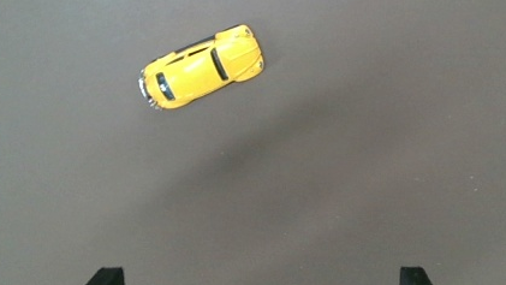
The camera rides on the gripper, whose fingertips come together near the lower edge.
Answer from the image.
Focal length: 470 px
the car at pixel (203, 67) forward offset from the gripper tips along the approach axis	23.4 cm.
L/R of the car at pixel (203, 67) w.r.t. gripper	Left.
